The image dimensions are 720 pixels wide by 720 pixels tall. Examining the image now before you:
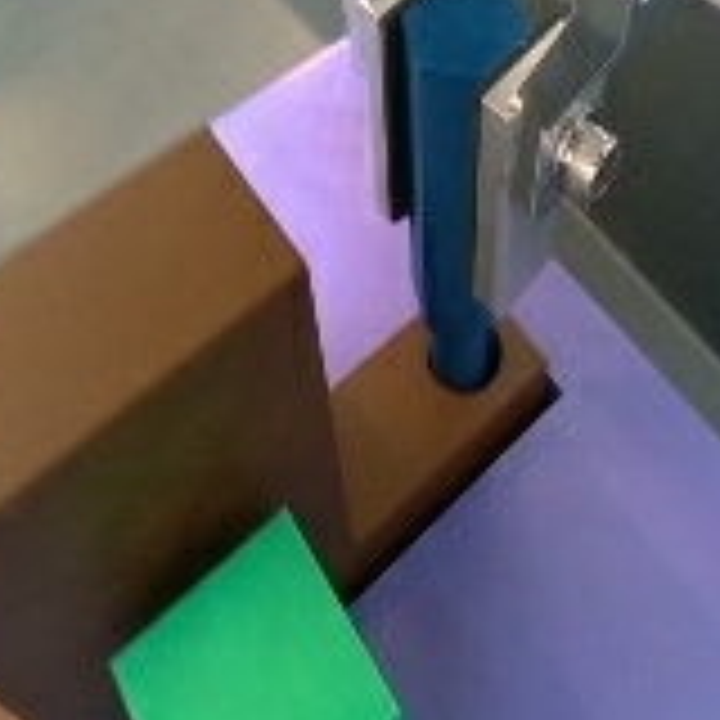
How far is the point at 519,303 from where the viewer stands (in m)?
0.193

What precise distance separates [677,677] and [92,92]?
311 mm

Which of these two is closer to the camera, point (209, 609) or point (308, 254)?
point (209, 609)

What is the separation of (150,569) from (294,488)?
0.026m

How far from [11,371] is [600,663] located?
121mm

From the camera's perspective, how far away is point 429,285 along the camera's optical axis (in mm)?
156

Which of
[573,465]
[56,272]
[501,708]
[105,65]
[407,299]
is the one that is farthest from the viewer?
[105,65]

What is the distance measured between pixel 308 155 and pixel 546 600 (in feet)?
0.426

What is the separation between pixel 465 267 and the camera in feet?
0.488

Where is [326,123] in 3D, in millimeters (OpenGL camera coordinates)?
(-11, 58, -234)

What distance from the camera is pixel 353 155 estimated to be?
0.227 m

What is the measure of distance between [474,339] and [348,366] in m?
0.041

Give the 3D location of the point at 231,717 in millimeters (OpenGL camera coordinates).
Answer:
(-17, -37, -98)

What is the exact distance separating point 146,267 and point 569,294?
0.128 metres

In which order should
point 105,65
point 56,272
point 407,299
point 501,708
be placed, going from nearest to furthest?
point 56,272
point 501,708
point 407,299
point 105,65

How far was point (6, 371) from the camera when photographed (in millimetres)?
96

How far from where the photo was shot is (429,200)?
0.138m

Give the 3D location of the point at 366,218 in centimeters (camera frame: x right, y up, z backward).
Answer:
(0.2, 3.2, -21.5)

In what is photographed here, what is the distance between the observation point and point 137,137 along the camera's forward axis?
0.323m

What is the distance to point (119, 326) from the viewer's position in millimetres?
98

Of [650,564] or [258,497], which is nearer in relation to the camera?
[258,497]

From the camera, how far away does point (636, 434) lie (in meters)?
0.172

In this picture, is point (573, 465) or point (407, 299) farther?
point (407, 299)
